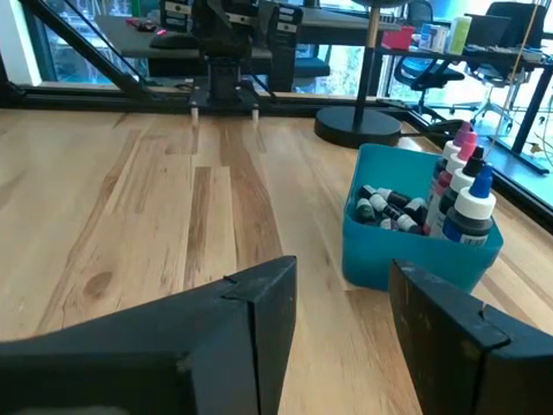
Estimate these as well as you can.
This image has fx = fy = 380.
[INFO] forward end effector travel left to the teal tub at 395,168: 343 mm.
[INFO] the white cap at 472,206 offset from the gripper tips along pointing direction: 166 mm.
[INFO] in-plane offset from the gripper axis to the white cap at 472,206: Right 108 mm, then down 40 mm.
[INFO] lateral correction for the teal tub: Right.
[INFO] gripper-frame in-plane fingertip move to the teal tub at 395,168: Right 88 mm, then down 57 mm.
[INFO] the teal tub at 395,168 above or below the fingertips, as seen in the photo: Above.
